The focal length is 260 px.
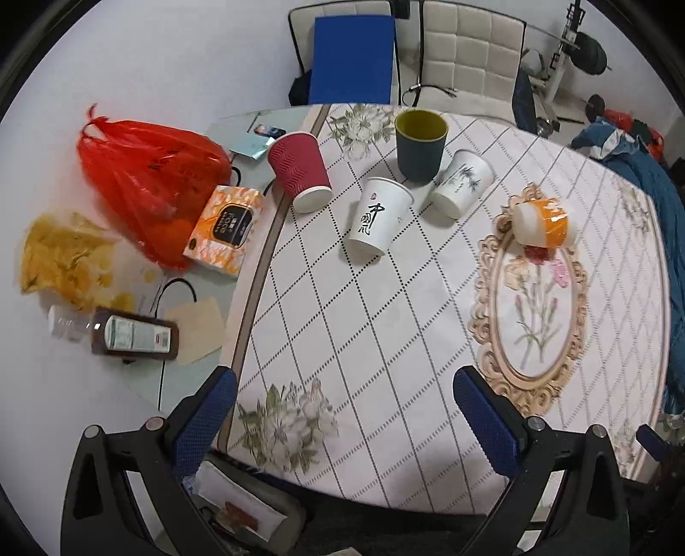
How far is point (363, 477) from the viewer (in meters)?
0.30

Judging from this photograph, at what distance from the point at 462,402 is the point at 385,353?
0.759 ft

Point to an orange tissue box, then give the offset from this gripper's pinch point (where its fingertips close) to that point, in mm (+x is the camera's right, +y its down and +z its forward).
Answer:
[225,231], offset (-179, -122, 229)

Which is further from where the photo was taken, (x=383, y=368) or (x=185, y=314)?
(x=185, y=314)

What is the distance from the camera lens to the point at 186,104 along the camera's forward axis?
430mm

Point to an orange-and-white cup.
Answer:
(543,223)

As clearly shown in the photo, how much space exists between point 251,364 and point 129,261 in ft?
0.93

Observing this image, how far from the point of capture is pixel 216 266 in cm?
35.4

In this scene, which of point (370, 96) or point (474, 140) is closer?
point (474, 140)

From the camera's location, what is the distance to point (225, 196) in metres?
0.38

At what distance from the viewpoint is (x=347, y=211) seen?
0.39 m

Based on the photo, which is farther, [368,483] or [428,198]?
[428,198]

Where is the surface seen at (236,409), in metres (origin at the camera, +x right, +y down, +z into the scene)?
(-0.165, 0.184, 0.349)

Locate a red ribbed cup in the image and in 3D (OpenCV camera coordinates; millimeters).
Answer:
(301, 171), at (-61, -167, 342)

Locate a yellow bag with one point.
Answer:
(64, 257)

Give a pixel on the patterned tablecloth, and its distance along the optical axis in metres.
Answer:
(385, 321), 0.344 metres

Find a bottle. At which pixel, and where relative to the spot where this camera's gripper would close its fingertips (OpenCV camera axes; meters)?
[129,336], offset (-0.312, 0.033, 0.150)

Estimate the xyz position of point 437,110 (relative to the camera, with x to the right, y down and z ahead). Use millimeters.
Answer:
(354, -680, 780)

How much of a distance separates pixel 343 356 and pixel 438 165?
1.015ft

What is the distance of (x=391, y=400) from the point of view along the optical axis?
31.8 centimetres

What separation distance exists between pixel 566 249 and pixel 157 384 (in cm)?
76.9

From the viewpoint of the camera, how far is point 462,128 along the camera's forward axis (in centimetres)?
39.3

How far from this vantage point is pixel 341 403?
1.075 ft
